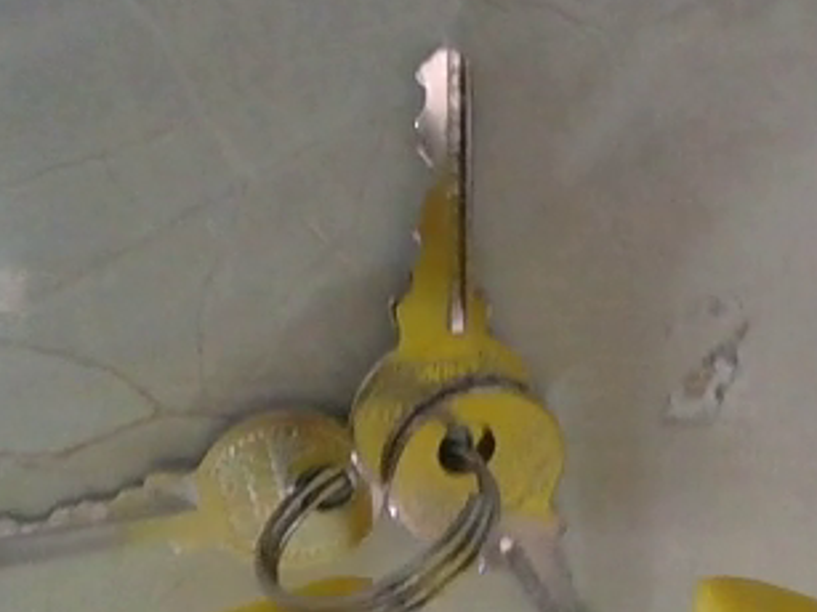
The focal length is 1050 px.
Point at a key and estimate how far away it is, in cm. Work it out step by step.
Position in the image: (451, 392)
Endpoints: (355, 404), (519, 360)
Size in pixels = √((519 − 355)² + (404 − 360)²) = 170 px
Real size ≈ 1.5 cm
Distance = focal length × real size / size in pixels = 1050 × 1.5 / 170 = 9.3 cm
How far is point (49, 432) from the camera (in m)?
0.09
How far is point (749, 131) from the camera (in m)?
0.09
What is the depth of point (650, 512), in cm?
10.3
